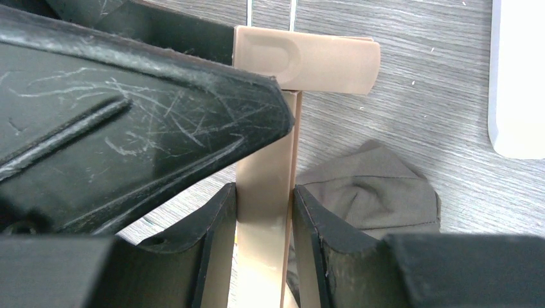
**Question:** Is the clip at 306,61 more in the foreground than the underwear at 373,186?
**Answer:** yes

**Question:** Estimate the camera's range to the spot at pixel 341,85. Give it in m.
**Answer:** roughly 0.111 m

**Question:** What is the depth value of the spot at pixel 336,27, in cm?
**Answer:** roughly 24.0 cm

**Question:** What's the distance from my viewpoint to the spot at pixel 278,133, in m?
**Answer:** roughly 0.064 m

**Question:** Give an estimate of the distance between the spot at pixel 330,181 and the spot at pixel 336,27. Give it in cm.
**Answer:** roughly 13.3 cm

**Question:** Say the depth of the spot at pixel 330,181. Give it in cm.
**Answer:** roughly 23.9 cm

